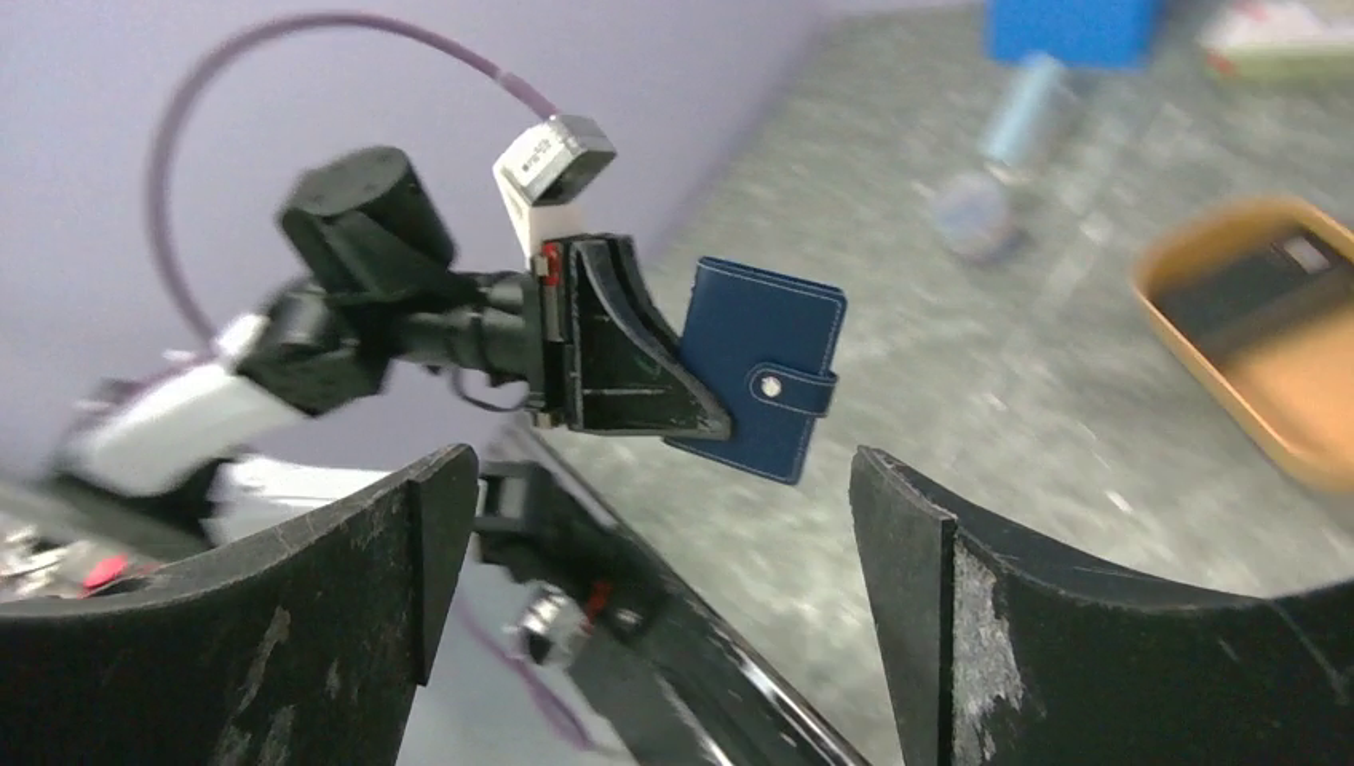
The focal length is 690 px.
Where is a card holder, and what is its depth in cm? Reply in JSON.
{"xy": [764, 315], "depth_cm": 34.4}
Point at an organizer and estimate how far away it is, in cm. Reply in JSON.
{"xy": [1281, 383], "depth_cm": 40.5}
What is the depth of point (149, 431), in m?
0.440
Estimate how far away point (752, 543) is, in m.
0.578
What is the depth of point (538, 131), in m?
0.331
